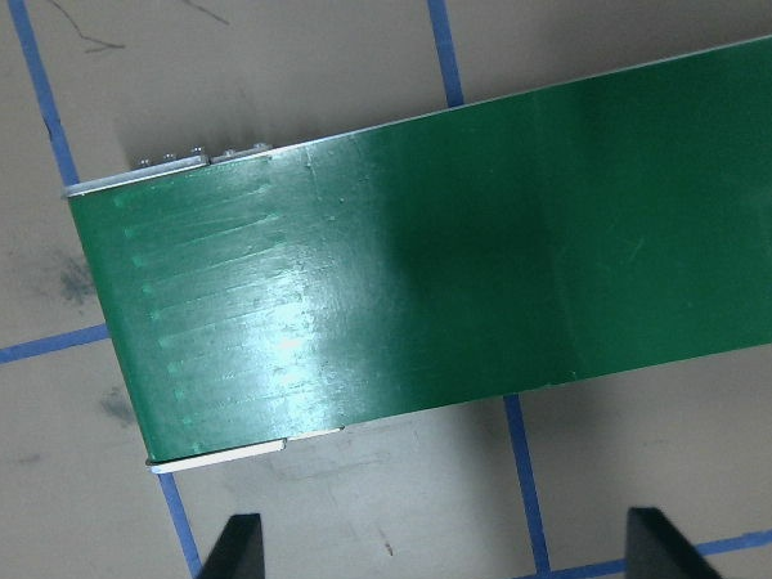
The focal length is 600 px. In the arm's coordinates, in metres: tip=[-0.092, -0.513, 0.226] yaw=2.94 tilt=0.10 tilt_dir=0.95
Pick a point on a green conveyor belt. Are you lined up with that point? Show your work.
Green conveyor belt: at (597, 225)
Where the gripper would land: (428, 361)
Offset right in the picture ≈ 0.084 m
Offset up in the picture ≈ 0.071 m
Picture right, in the arm's axes = (cos(yaw), sin(yaw)) = (cos(2.94), sin(2.94)) = (-0.980, 0.200)
Picture up, in the arm's axes = (-sin(yaw), cos(yaw)) = (-0.200, -0.980)
Move = offset right · picture right + offset up · picture up = 0.084 · (-0.980, 0.200) + 0.071 · (-0.200, -0.980) = (-0.097, -0.053) m
Target = tip + move = (-0.092, -0.513) + (-0.097, -0.053) = (-0.189, -0.566) m
Distance to move = √((-0.097)² + (-0.053)²) = 0.111 m
Lined up (within 0.02 m)? 0.111 ≥ 0.02, so no
